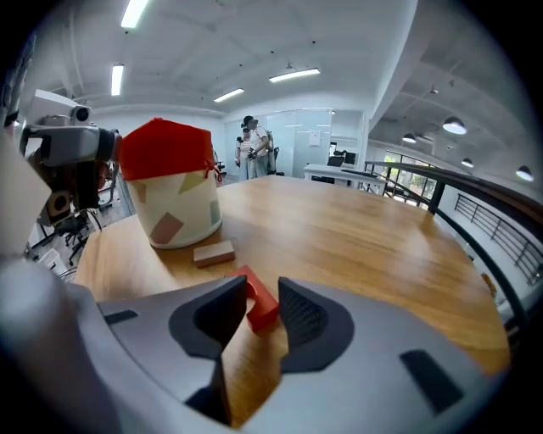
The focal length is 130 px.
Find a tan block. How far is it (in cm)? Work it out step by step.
Location: (214, 252)
Endpoints: (193, 259), (233, 249)
Apparent size = √((233 - 193)² + (259 - 249)²) = 41 px
Actual size ≈ 5.9 cm
Distance from the camera = focal length · actual size / apparent size = 130 · 5.9 / 41 = 18.7 cm
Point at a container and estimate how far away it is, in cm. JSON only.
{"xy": [174, 199], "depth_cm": 17.0}
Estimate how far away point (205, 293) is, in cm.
6.9
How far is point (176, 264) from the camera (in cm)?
17.0
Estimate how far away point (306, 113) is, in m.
3.00
